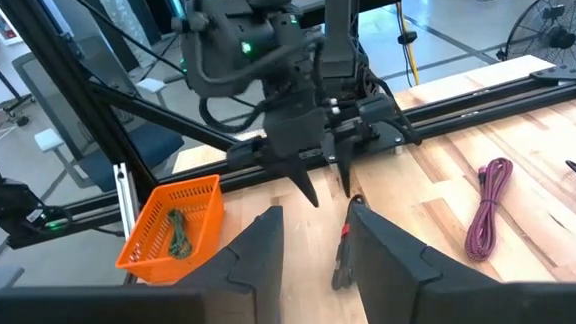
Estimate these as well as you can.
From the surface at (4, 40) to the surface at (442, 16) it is 5.4 m.
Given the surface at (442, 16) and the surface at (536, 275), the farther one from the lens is the surface at (442, 16).
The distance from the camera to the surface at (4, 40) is 4.2 m.
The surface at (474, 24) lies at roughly 3.2 m from the camera.
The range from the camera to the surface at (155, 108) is 0.5 m.
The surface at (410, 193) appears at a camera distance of 0.4 m.
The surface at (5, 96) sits 4.4 m from the camera.
